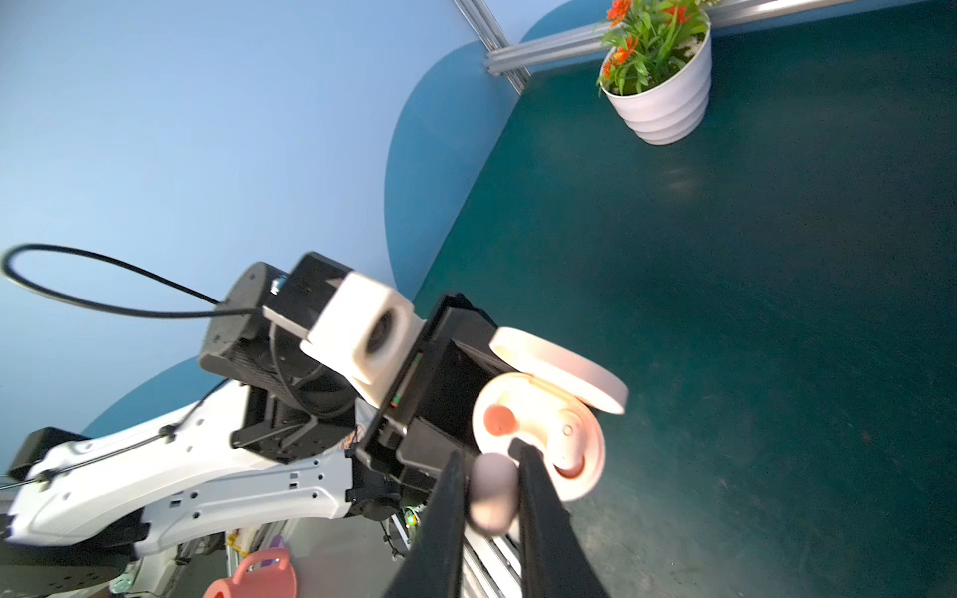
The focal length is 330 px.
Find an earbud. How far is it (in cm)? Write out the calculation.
Position in the image: (566, 430)
Endpoints: (546, 442), (584, 444)
Size in the image = √((584 − 546)² + (444 − 442)²) = 38 px
Real size ≈ 1.5 cm
Depth = focal length × real size ÷ size in the image = 330 × 1.5 ÷ 38 = 13.0 cm
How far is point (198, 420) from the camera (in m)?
0.29
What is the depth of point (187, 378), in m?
0.58
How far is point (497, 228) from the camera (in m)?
0.66
